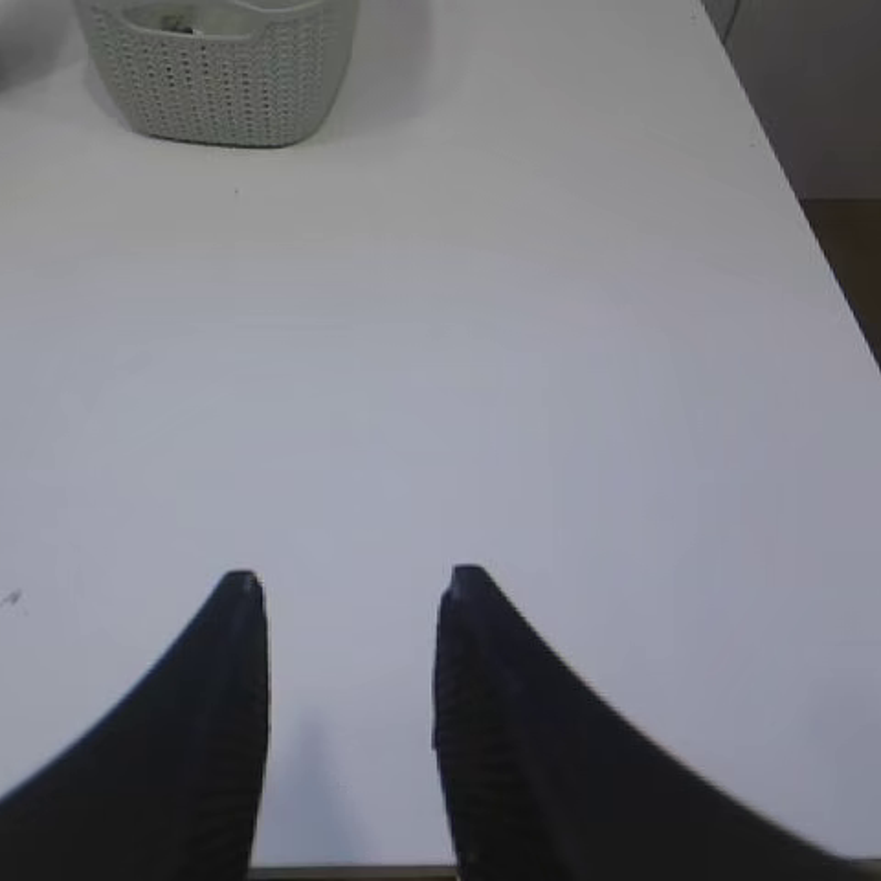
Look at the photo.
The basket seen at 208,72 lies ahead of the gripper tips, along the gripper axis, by seventeen inches.
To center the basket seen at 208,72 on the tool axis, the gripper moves three inches to the left and one inch up.
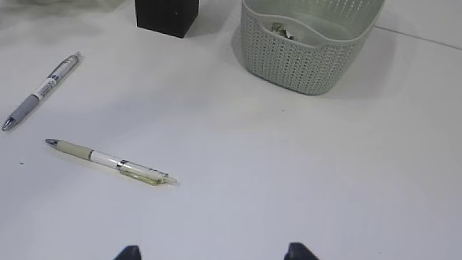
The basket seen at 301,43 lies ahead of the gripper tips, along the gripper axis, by fourteen inches.
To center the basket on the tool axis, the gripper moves four inches to the right and one inch up.
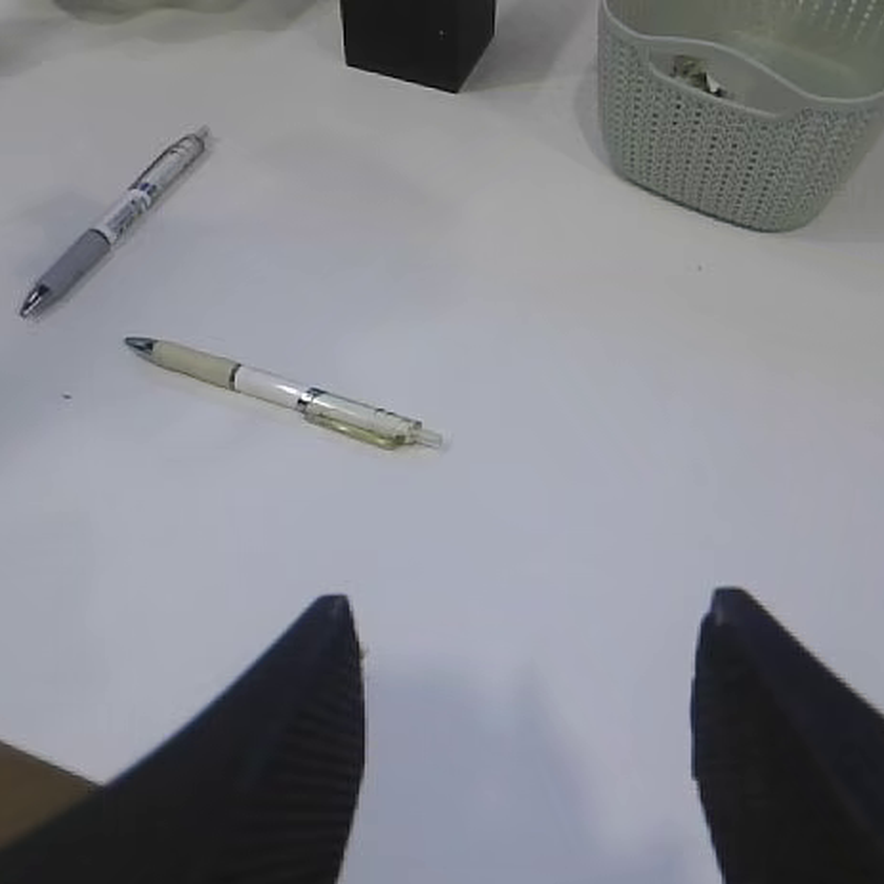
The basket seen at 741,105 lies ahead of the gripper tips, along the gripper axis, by fourteen inches.
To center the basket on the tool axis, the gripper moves four inches to the right and one inch up.
